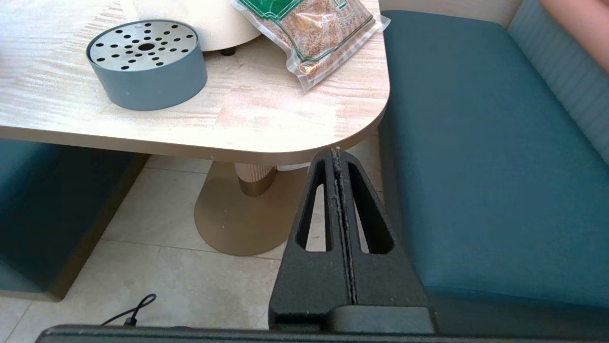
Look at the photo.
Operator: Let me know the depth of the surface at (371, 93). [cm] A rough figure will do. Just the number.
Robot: 37
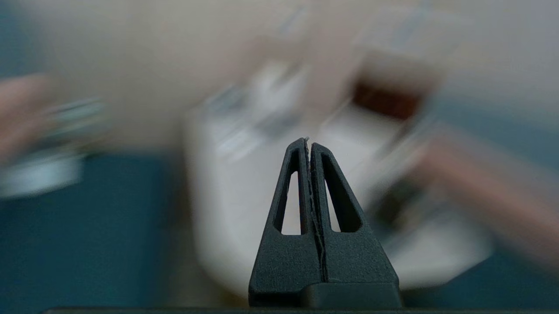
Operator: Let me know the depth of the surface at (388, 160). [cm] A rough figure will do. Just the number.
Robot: 62
